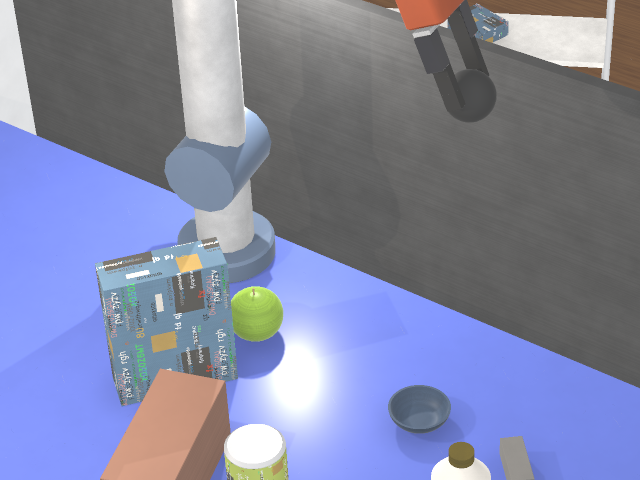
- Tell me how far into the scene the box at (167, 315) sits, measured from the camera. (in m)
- 2.16 m.
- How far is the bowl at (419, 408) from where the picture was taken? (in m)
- 2.20 m.
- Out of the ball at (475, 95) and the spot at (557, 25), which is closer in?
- The ball at (475, 95).
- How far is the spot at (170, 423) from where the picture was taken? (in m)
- 2.06 m.
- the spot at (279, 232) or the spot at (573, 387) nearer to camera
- The spot at (573, 387).
